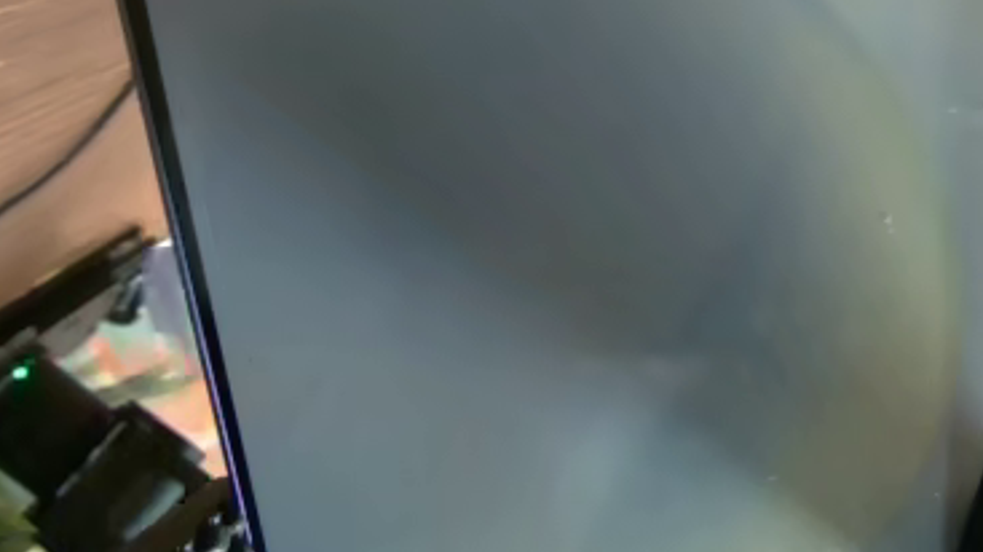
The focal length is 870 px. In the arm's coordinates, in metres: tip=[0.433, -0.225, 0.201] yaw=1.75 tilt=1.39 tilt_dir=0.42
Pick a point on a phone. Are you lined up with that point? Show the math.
Phone: pixel (644, 25)
Going straight down, the gripper lands at: (564, 523)
Error right in the image: about 0.044 m
Error up in the image: about 0.022 m
Image right, in the arm's axes = (cos(yaw), sin(yaw)) = (cos(1.75), sin(1.75)) = (-0.178, 0.984)
Image up, in the arm's axes = (-sin(yaw), cos(yaw)) = (-0.984, -0.178)
Move = error right * image right + error up * image up = 0.044 * (-0.178, 0.984) + 0.022 * (-0.984, -0.178) = (-0.029, 0.039) m
Goal = tip + move = (0.433, -0.225) + (-0.029, 0.039) = (0.404, -0.186) m
Distance to move = sqrt((-0.029)^2 + 0.039^2) = 0.049 m
Lined up (within 0.02 m)? 0.049 >= 0.02, so no
